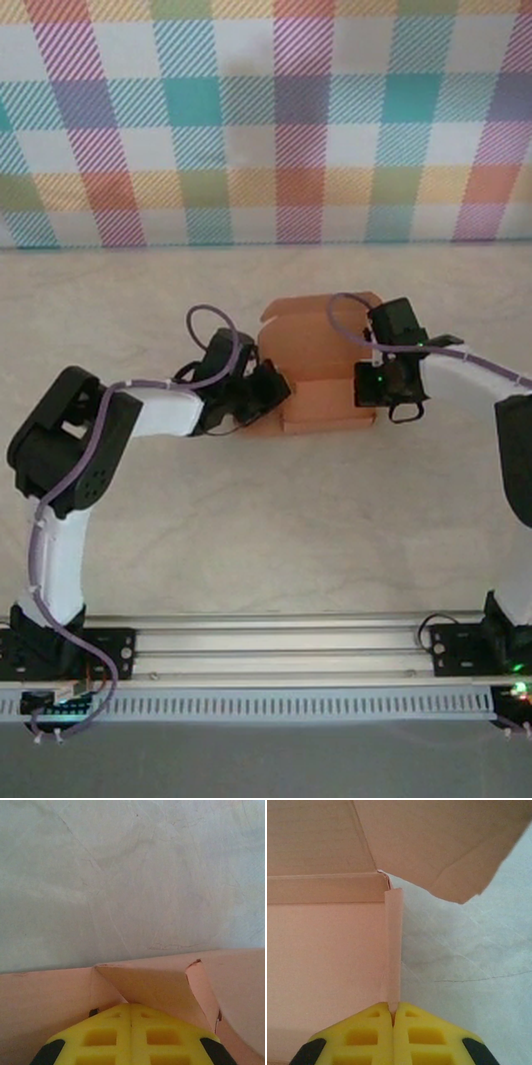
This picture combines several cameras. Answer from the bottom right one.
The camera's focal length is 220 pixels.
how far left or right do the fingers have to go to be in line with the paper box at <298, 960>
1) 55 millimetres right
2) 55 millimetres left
2
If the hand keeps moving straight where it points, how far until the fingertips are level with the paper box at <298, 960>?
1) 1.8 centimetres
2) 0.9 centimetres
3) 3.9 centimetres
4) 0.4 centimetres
3
